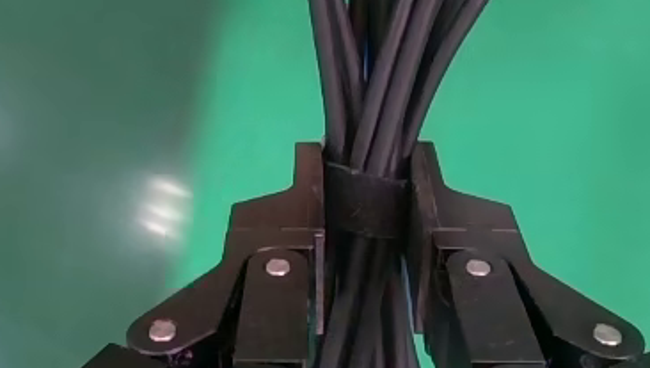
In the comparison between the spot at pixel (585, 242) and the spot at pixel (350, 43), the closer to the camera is the spot at pixel (350, 43).
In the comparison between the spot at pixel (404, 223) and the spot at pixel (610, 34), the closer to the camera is the spot at pixel (404, 223).
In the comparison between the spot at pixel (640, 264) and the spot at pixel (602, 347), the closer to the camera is the spot at pixel (602, 347).
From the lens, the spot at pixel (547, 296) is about 4.7 in away.
